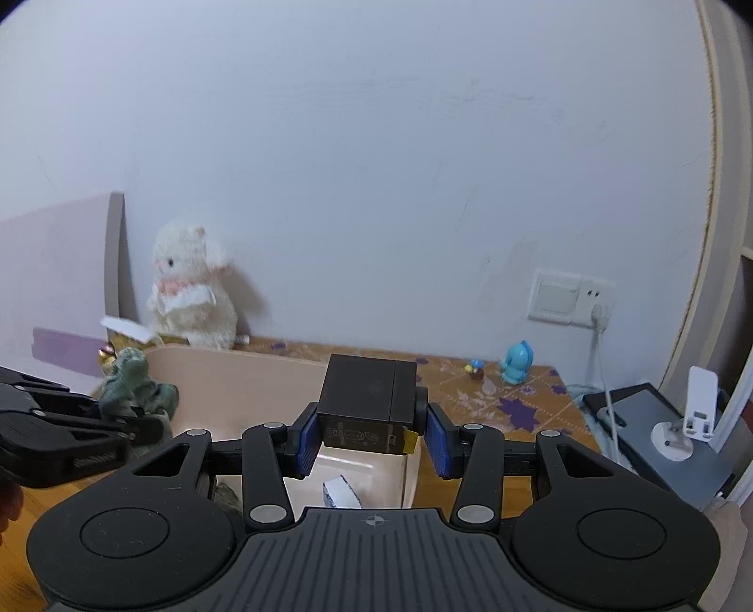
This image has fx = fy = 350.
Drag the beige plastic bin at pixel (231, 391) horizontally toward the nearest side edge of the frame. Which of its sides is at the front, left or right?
left

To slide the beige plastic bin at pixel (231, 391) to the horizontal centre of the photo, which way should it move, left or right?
right

